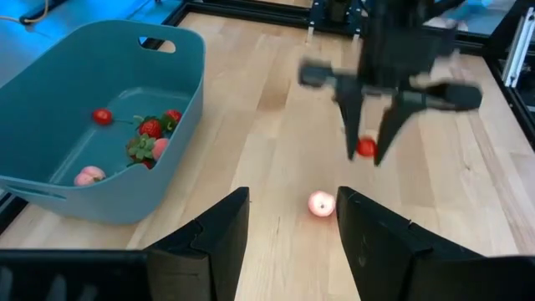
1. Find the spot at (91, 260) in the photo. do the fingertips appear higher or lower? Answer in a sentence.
In the photo, the fingertips appear higher than the spot at (91, 260).
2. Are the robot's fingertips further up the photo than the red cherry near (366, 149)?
No.
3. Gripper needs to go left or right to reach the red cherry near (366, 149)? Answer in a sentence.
It's right for the red cherry near (366, 149).
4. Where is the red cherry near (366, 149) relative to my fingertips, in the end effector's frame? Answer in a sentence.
Move the gripper 10.1 centimeters right, 4.7 centimeters down and 20.0 centimeters forward.
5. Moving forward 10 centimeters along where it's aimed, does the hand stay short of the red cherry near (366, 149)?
yes
